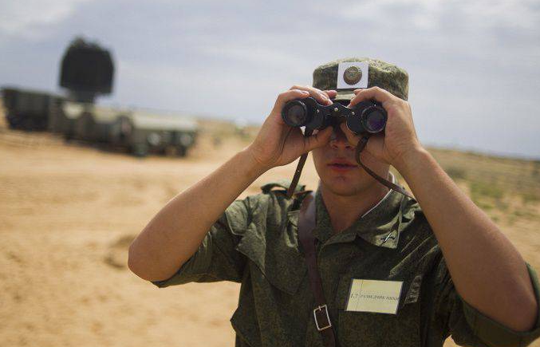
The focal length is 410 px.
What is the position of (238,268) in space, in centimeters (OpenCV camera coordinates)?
(-15, 45, 194)

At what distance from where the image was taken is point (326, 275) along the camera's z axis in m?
1.73

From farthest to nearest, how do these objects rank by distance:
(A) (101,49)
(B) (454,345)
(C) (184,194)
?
1. (A) (101,49)
2. (B) (454,345)
3. (C) (184,194)

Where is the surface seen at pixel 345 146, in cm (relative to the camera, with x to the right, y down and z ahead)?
(35, -13, 188)

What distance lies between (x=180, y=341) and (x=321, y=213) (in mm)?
2921

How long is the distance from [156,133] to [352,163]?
16.4 metres

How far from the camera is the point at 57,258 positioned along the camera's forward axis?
18.6ft

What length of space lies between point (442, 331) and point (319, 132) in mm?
971

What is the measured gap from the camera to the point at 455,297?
1512 mm

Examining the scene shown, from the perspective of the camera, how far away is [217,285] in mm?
5553

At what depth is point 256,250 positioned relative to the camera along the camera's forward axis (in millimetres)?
1805

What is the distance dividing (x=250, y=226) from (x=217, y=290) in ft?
12.4

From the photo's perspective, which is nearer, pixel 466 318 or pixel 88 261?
pixel 466 318

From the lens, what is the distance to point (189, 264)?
176cm

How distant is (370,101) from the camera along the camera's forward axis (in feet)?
5.54

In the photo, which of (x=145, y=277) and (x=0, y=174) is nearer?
(x=145, y=277)

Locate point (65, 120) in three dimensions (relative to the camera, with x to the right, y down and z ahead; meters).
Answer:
(-9.15, -2.39, 18.02)

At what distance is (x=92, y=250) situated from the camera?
19.9ft

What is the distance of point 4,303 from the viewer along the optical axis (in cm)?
442

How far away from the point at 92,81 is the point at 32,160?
1361 centimetres

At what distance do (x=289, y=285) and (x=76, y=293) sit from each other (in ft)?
13.2

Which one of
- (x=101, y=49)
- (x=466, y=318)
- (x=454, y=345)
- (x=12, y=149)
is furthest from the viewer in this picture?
(x=101, y=49)

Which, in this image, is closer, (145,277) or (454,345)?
(145,277)
